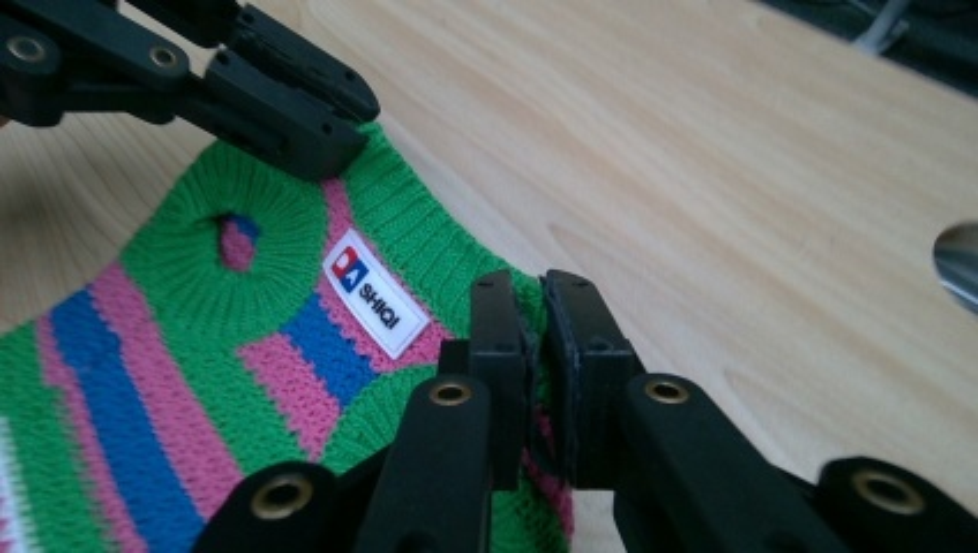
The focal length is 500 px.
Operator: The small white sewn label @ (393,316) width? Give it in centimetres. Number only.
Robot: 1.5
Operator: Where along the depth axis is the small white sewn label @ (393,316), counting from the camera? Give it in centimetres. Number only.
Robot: 12.7
